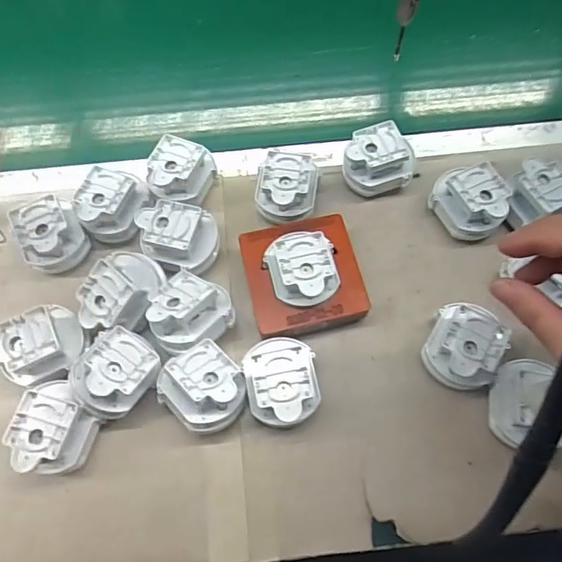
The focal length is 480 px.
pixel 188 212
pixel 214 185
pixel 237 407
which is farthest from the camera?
pixel 214 185

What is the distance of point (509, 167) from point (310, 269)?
257 millimetres

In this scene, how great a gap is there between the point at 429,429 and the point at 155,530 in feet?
0.781

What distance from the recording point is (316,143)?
513 millimetres

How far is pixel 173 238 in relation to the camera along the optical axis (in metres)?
0.422

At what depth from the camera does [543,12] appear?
579 mm

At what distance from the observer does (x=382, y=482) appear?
15.12 inches

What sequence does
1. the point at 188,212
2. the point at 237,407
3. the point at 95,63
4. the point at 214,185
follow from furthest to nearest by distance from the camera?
the point at 95,63
the point at 214,185
the point at 188,212
the point at 237,407

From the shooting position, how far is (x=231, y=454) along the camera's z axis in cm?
39.7

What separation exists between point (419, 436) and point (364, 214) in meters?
0.212

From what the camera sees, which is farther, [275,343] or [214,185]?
[214,185]

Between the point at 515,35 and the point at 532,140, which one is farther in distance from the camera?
the point at 515,35

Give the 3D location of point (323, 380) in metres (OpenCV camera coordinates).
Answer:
(0.037, 0.087, 0.418)

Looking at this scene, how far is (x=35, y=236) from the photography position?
1.386 feet

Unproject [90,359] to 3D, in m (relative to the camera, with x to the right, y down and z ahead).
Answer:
(-0.146, 0.060, 0.366)

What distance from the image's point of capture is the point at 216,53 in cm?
72.8

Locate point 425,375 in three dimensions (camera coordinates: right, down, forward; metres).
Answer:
(0.128, 0.083, 0.422)

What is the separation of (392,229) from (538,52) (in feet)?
0.958

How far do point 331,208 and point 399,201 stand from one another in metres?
0.068

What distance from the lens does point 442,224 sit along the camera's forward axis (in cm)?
46.6

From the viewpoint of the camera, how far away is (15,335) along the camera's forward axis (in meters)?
0.388

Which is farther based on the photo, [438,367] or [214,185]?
[214,185]

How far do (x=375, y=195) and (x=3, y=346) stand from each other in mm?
356
